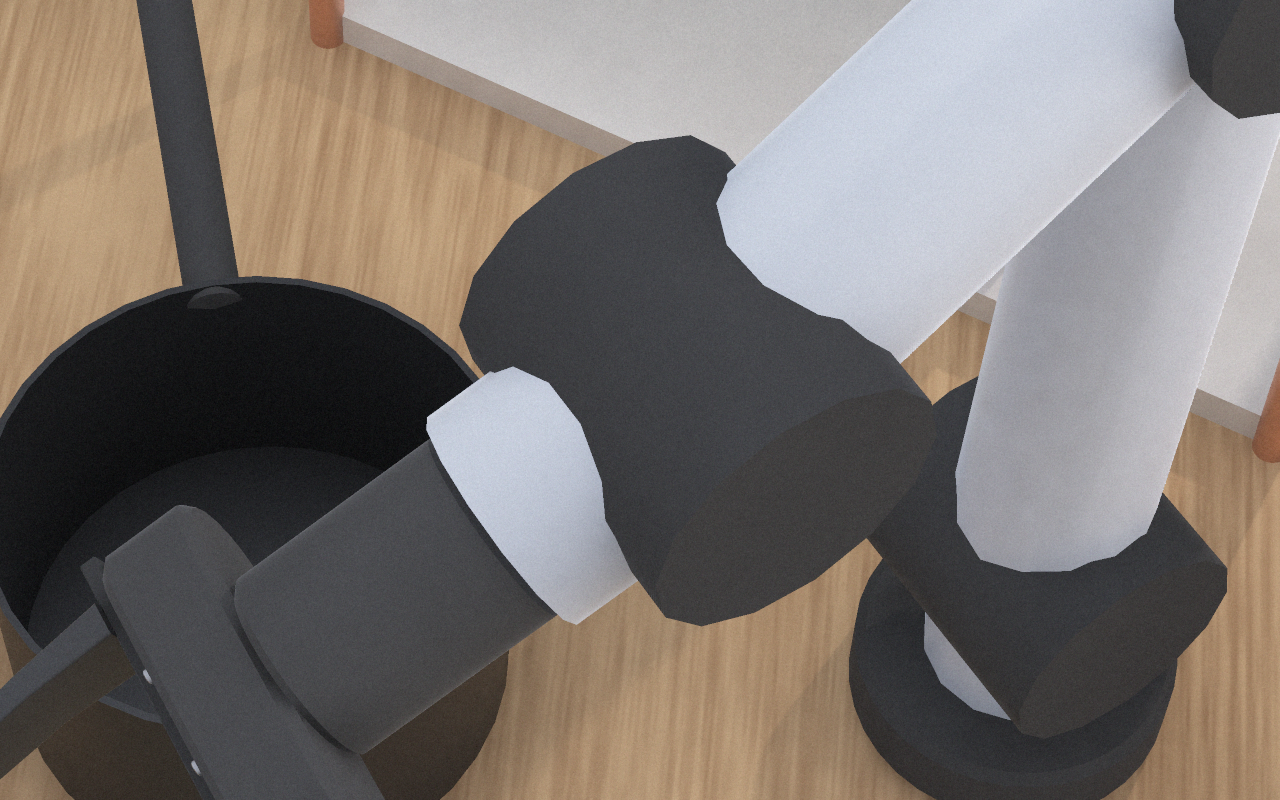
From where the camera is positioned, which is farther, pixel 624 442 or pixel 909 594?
pixel 909 594

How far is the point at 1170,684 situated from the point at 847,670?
0.13 m

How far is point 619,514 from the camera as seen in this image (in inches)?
39.14

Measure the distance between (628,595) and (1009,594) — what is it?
203 millimetres

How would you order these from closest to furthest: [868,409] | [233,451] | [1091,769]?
[868,409], [1091,769], [233,451]

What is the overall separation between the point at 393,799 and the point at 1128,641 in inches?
11.10

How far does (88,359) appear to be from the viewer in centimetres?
136.7

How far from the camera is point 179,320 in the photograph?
1.38 m

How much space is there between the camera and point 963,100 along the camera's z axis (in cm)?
99.5

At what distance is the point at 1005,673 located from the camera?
4.239ft

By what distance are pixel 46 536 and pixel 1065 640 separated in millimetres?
413

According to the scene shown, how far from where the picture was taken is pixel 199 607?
1034 mm

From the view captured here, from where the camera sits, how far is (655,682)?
1.41 metres

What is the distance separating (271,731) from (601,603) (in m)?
0.10

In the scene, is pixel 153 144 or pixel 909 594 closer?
pixel 909 594

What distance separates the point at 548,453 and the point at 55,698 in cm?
18.0

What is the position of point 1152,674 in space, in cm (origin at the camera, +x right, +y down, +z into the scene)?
(19.4, 10.4, 134.6)

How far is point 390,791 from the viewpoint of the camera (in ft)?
4.39

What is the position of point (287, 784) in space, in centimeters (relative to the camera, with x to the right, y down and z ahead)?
(-9.9, 10.8, 100.3)

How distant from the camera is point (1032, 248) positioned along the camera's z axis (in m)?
1.16

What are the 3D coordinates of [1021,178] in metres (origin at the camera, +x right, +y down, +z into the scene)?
(0.107, -0.062, 1.002)

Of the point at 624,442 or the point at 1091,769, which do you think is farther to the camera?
the point at 1091,769

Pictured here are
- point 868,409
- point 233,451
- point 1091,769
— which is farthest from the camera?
point 233,451
